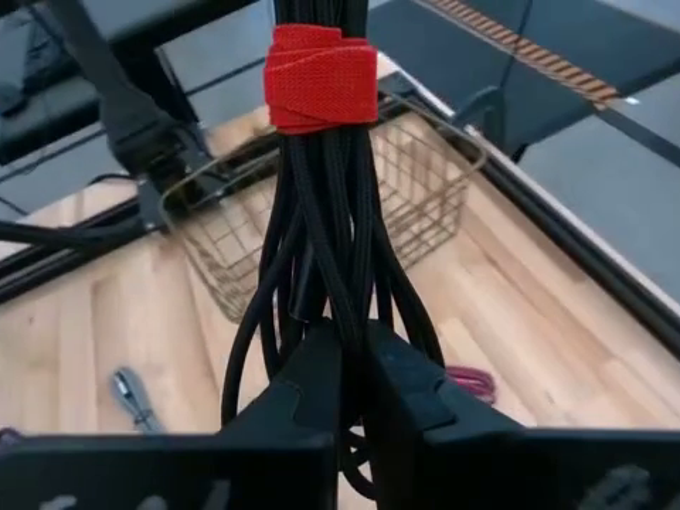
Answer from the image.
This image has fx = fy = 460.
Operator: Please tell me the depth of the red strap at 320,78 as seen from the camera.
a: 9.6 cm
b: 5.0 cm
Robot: a: 9.6 cm
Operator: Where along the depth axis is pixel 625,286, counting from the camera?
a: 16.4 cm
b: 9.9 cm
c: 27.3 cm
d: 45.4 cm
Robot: d: 45.4 cm
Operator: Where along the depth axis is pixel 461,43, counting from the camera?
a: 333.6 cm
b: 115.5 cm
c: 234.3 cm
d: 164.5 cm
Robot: c: 234.3 cm
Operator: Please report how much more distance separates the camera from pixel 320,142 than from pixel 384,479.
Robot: 2.1 cm
